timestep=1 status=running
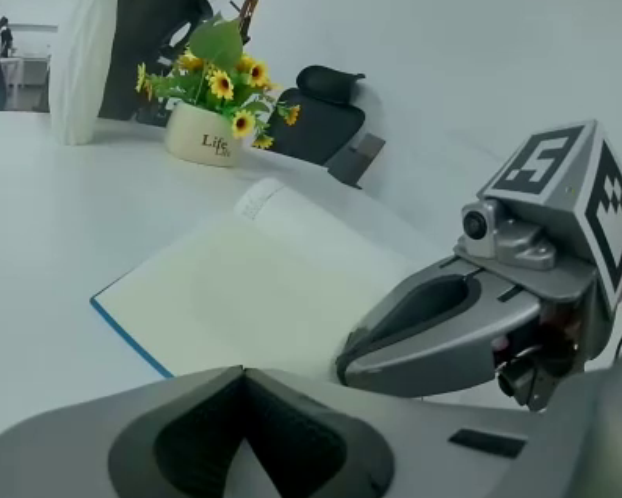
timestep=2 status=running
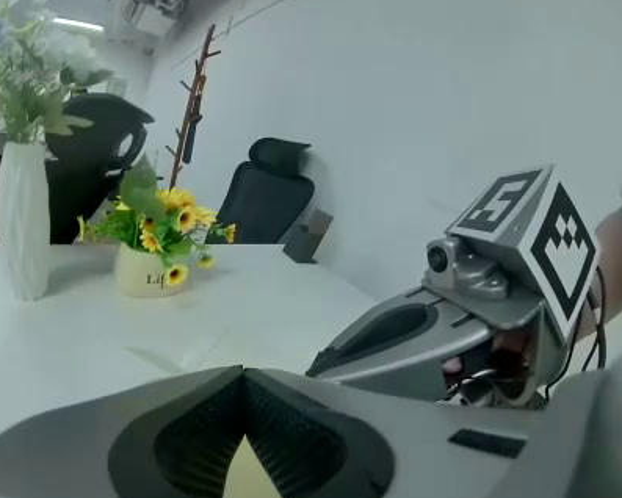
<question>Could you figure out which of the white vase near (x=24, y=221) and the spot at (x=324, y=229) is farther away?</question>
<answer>The spot at (x=324, y=229)</answer>
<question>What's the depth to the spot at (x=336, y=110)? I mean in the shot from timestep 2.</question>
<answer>97.5 cm</answer>
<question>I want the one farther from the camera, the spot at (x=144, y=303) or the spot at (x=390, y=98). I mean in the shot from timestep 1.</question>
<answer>The spot at (x=390, y=98)</answer>
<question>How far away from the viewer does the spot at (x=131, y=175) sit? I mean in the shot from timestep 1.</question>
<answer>19.3 cm</answer>
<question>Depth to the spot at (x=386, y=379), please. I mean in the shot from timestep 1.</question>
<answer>10.8 cm</answer>
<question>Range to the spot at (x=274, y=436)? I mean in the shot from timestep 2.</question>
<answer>7.5 cm</answer>
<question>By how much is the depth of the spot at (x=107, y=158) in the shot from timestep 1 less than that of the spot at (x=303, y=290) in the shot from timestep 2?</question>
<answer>36.4 cm</answer>
